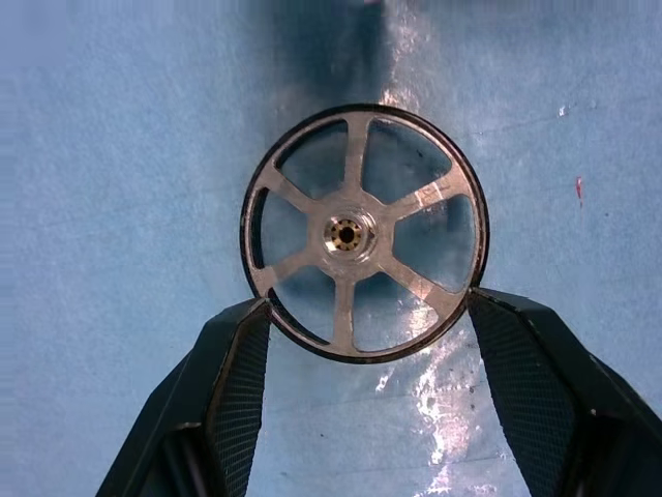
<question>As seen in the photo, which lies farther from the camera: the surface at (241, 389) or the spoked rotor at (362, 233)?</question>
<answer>the spoked rotor at (362, 233)</answer>
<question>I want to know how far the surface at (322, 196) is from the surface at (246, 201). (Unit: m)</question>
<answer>0.03 m</answer>
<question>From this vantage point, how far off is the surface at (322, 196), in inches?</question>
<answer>6 in</answer>
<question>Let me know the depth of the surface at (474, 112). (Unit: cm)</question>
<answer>14 cm</answer>
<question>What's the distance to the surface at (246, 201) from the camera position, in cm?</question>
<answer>15 cm</answer>
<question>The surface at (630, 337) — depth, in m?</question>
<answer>0.15 m</answer>
